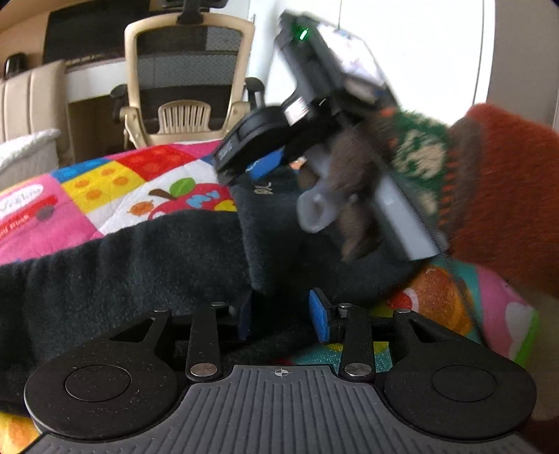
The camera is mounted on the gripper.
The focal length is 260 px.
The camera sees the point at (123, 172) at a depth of 0.302 meters.
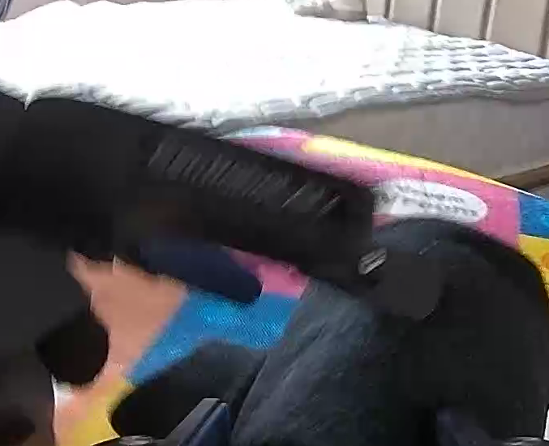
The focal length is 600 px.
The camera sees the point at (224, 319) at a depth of 0.339 meters.
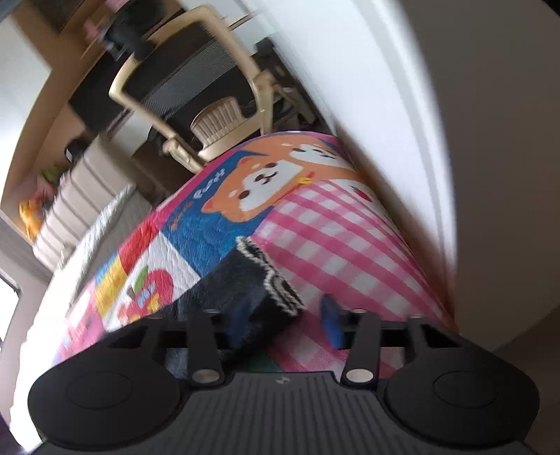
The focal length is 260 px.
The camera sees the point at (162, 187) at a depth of 1.314 meters.
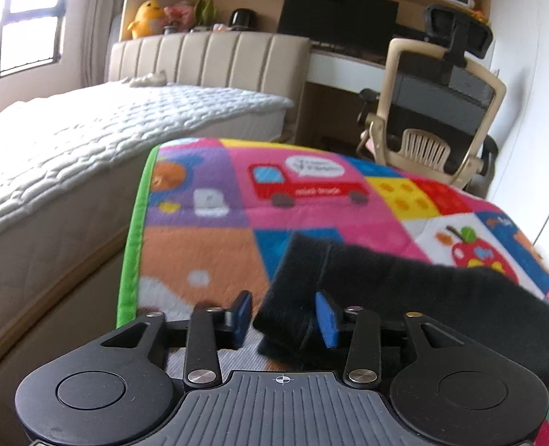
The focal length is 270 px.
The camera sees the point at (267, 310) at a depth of 0.148 meters.
